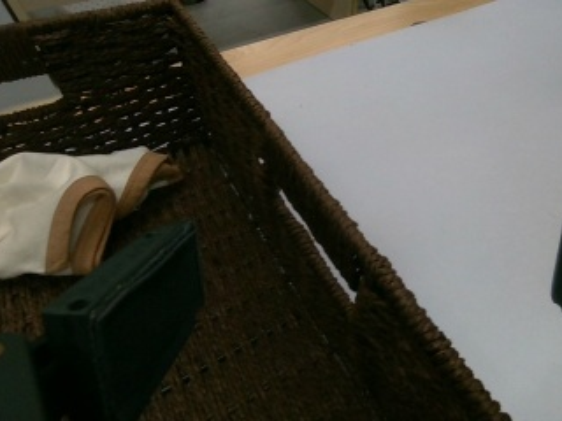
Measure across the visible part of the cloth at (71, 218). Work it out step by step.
True size ~ 7.3 cm
Edge pixels: (67, 156), (76, 273)
Size in the image = sqrt((76 - 67)**2 + (273 - 156)**2) = 117 px
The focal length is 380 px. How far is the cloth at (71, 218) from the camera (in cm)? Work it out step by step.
Distance = focal length * true size / size in the image = 380 * 7.3 / 117 = 23.7 cm
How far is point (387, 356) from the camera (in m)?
0.15
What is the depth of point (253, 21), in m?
1.70
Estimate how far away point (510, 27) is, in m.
0.51
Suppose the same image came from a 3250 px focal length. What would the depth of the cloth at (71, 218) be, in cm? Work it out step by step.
Distance = focal length * true size / size in the image = 3250 * 7.3 / 117 = 202.8 cm
